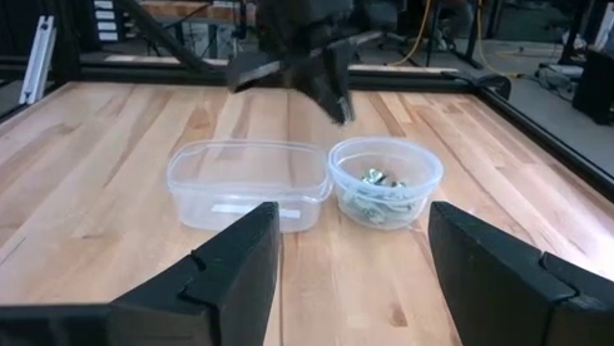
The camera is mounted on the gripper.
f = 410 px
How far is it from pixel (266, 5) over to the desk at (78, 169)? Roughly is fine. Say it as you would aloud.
Twenty-seven centimetres
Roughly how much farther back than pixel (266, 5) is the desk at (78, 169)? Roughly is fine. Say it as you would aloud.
Ten centimetres
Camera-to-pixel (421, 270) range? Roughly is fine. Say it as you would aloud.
Thirty-three centimetres
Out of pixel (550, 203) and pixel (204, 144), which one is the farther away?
Pixel (204, 144)
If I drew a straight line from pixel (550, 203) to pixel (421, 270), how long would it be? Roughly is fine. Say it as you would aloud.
Nineteen centimetres
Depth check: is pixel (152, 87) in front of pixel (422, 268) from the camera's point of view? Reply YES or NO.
NO
